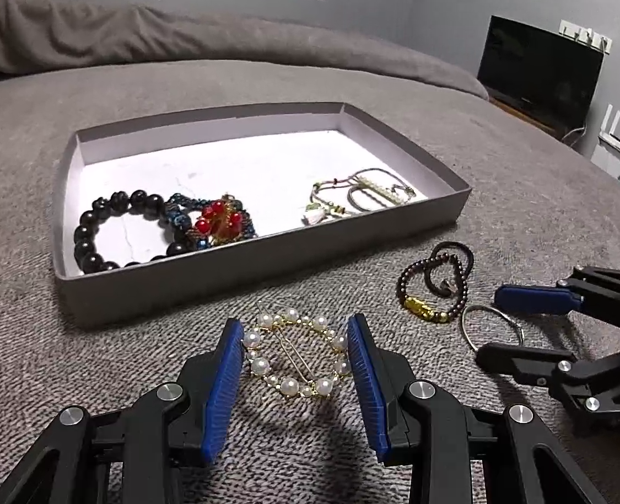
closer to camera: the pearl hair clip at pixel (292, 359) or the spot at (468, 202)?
Should be the pearl hair clip at pixel (292, 359).
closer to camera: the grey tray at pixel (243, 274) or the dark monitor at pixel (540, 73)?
Should be the grey tray.
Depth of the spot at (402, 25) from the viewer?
Approximately 219.5 centimetres.
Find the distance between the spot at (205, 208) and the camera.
Somewhere near 20.3 centimetres.
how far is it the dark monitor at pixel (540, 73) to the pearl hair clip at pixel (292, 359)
Just about 190.2 centimetres.
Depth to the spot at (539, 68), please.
125.6 centimetres from the camera.
